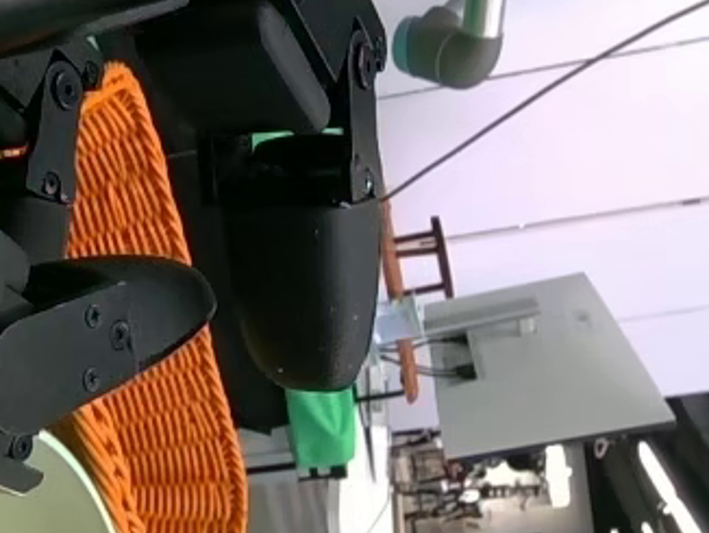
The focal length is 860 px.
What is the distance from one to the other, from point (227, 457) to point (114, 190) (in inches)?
7.26

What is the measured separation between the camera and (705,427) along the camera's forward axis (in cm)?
548.9

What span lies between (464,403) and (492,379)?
0.07m

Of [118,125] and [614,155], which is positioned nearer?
[118,125]

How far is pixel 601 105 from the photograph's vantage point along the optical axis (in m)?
2.01

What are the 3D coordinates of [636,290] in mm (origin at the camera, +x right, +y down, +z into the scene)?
(710, 56, 2258)

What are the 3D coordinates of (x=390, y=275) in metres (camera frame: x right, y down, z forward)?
(0.045, 0.010, 1.144)

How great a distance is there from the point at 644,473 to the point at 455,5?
4.41 m

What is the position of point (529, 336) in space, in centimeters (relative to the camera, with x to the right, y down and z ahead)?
(31.2, 12.3, 159.2)

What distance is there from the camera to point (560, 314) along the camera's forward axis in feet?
5.36

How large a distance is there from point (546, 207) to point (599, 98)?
0.29 meters

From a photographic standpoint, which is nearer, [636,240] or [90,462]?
[90,462]

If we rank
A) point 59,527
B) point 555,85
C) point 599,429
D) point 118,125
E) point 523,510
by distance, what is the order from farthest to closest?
point 523,510 → point 555,85 → point 599,429 → point 118,125 → point 59,527

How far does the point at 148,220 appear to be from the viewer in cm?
48.1

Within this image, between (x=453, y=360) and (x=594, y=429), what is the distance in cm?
30.7

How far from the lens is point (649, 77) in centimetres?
198.1

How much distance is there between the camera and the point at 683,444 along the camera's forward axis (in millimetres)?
5546

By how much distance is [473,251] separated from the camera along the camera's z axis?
219.0cm

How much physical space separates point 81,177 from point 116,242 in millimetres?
43

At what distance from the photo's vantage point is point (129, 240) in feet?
1.58

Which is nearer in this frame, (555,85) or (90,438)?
(90,438)

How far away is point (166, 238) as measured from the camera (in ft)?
1.60

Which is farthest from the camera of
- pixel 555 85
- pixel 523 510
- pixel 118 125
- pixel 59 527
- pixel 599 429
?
pixel 523 510
